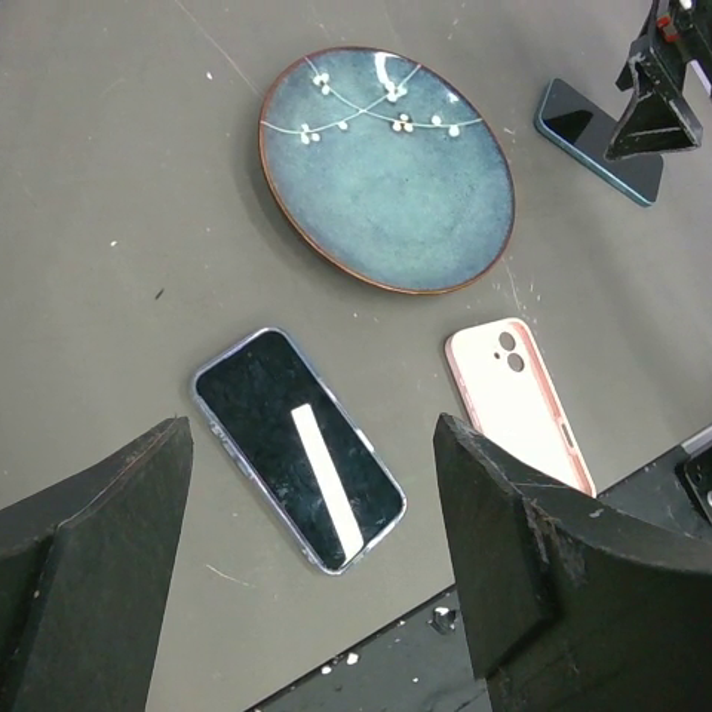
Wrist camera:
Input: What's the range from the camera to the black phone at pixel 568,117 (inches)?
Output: around 22 inches
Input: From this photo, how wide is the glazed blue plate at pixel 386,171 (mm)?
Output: around 208 millimeters
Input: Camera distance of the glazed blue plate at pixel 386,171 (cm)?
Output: around 45 centimeters
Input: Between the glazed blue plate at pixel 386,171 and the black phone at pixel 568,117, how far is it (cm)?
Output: around 23 centimeters
